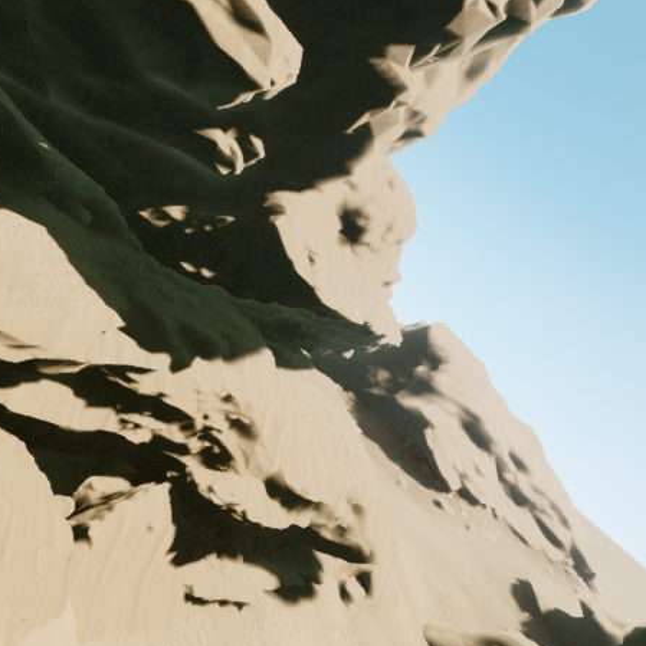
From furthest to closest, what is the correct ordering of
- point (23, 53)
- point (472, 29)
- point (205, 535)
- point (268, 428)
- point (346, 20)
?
1. point (268, 428)
2. point (205, 535)
3. point (472, 29)
4. point (346, 20)
5. point (23, 53)

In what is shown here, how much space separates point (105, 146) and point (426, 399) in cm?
6535

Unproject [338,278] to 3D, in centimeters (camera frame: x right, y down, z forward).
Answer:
(69, -224, 2218)

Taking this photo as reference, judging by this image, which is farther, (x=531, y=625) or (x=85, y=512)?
(x=531, y=625)

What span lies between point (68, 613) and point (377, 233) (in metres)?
21.2

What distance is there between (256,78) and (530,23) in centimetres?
1466

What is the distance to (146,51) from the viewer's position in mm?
12663

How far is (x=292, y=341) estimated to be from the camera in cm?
3946

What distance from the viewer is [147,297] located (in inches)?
761

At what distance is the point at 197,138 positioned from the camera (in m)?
16.0

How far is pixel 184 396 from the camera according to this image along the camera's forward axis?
18.5 meters

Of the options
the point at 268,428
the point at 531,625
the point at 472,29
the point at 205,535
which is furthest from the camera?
the point at 531,625

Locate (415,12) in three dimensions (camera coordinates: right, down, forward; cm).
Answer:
(326, -1108, 1565)

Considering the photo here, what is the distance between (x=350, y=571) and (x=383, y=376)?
49.6 metres

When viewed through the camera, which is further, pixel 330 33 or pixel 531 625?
pixel 531 625

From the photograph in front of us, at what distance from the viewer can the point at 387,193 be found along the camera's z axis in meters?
28.0

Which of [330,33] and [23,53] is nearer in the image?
[23,53]

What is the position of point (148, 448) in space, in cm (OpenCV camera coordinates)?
(-746, 523, 1962)

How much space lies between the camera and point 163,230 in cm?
1837

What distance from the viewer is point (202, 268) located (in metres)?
17.9

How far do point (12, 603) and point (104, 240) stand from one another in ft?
53.0

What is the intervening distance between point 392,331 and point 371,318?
1038 centimetres

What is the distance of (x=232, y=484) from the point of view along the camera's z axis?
787 inches
